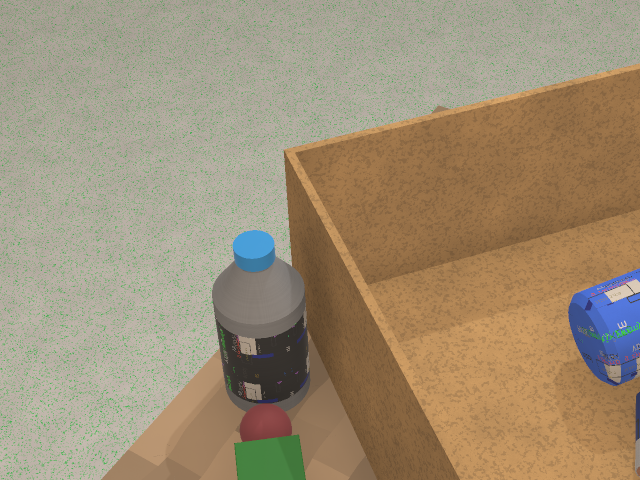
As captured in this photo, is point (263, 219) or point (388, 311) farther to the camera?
point (263, 219)

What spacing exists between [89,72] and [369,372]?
1924mm

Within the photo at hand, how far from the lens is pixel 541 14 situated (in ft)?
8.54

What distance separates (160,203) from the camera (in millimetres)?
2119

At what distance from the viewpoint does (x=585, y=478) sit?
767 mm

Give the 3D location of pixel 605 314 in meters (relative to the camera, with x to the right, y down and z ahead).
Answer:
(0.213, 0.056, 0.773)

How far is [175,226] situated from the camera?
81.35 inches

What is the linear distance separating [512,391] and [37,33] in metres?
2.09

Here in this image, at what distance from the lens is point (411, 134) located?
2.697 feet

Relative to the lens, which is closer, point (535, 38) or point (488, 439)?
point (488, 439)

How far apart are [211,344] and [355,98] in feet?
2.57

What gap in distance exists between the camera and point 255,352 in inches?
30.35

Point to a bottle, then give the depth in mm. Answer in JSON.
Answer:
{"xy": [262, 326], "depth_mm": 752}

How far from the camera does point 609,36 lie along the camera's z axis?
2.52 metres

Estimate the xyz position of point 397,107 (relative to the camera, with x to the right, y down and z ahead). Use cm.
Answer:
(17.5, -29.9, 233.5)

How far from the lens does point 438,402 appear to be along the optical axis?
2.700 feet

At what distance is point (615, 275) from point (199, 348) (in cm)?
103.9
